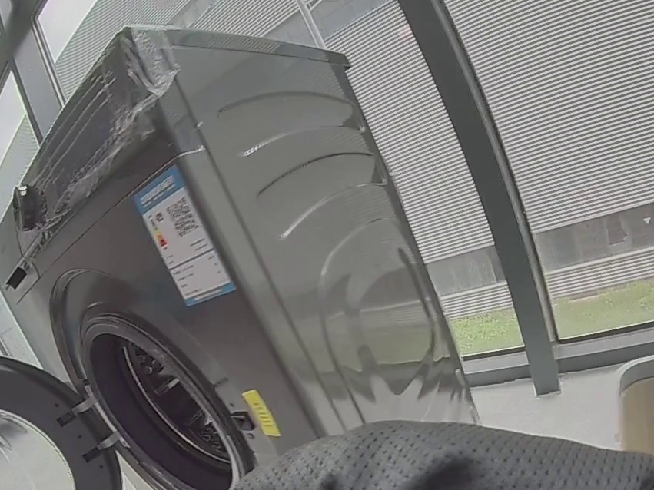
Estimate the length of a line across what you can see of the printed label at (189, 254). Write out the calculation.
True size ≈ 11.0 cm
Edges: (153, 179), (210, 298)
Size in the image = sqrt((210 - 153)^2 + (298 - 179)^2) = 132 px
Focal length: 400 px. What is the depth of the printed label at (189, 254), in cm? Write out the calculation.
Distance from the camera = focal length * true size / size in the image = 400 * 11.0 / 132 = 33.3 cm
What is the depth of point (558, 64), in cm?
72.9
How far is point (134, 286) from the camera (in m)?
0.38
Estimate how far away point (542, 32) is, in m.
0.71
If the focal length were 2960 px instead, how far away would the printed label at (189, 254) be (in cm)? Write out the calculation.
Distance from the camera = focal length * true size / size in the image = 2960 * 11.0 / 132 = 246.7 cm
